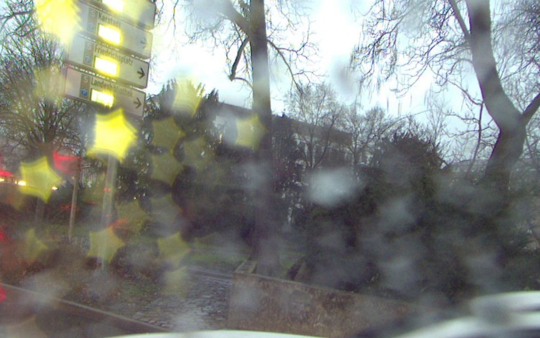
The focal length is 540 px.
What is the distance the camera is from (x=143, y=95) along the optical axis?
1062cm

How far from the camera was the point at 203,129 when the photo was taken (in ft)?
112

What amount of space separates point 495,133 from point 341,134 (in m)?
35.0

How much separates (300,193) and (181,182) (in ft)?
43.7

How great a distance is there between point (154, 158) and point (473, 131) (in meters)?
22.0

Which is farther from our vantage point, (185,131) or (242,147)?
(242,147)

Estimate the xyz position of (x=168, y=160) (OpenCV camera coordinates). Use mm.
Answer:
(-6081, -458, 32149)

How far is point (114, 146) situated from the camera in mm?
31835

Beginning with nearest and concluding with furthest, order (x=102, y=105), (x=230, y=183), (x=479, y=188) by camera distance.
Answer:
(x=479, y=188) < (x=102, y=105) < (x=230, y=183)

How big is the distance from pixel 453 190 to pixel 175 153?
2593 cm

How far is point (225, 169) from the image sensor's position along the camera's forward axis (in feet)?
106

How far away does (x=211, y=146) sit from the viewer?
1353 inches

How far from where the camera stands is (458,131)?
11.7 m

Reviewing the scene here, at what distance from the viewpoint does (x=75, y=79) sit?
31.1 ft

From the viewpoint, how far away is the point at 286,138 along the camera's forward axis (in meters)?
43.3

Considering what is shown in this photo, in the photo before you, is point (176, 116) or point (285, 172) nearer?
point (176, 116)

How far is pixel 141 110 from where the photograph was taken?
10.6 m

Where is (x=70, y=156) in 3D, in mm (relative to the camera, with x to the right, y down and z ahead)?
(-14008, -832, 37537)

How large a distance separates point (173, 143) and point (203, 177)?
273 cm

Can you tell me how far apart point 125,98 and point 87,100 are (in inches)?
32.2

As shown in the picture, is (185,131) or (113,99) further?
(185,131)

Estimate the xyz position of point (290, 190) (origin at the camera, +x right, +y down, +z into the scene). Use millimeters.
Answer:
(1447, 1586, 40498)

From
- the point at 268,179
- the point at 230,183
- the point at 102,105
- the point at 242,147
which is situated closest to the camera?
the point at 102,105
